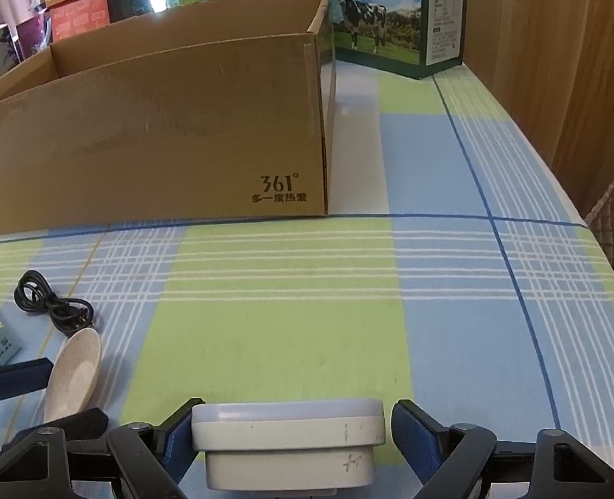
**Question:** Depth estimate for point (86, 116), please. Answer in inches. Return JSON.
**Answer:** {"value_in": 9.0}

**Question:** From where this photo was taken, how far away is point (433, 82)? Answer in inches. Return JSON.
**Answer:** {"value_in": 18.7}

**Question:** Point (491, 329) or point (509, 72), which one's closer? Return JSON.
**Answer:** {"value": "point (491, 329)"}

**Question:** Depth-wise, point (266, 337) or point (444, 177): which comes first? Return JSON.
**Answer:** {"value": "point (266, 337)"}

